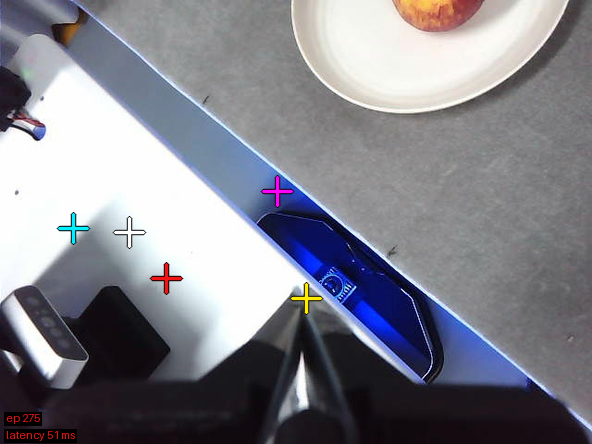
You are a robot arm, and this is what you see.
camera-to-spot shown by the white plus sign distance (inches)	15.6
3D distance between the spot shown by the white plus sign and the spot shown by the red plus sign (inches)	2.5
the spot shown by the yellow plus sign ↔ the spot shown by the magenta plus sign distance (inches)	41.8
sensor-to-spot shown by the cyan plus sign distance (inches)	16.6
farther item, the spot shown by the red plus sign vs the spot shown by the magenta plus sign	spot shown by the magenta plus sign
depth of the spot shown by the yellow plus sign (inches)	4.8
